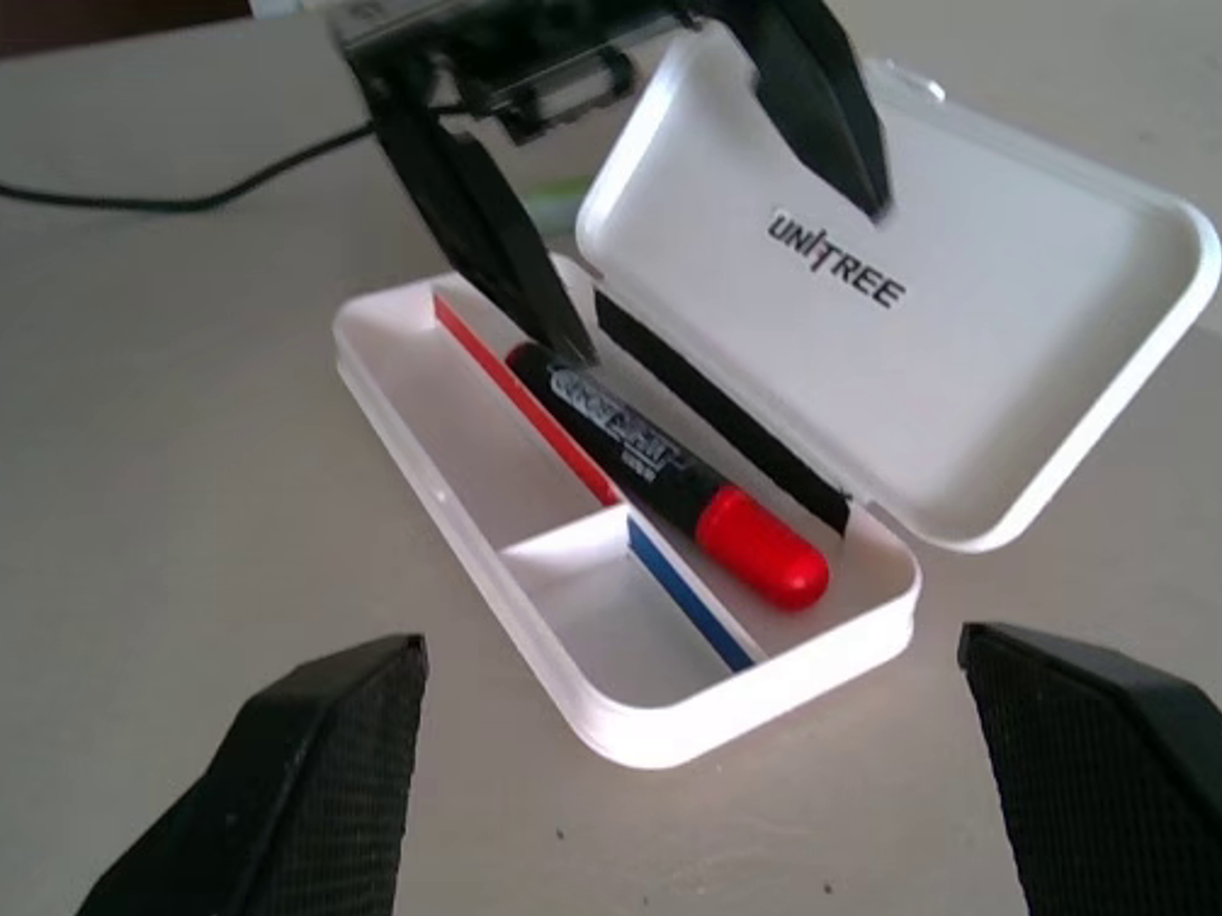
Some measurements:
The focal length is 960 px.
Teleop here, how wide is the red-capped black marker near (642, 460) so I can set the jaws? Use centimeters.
1.7 cm

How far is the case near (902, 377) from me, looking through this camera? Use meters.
0.238 m

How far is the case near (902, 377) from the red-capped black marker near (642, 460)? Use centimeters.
6.8 cm

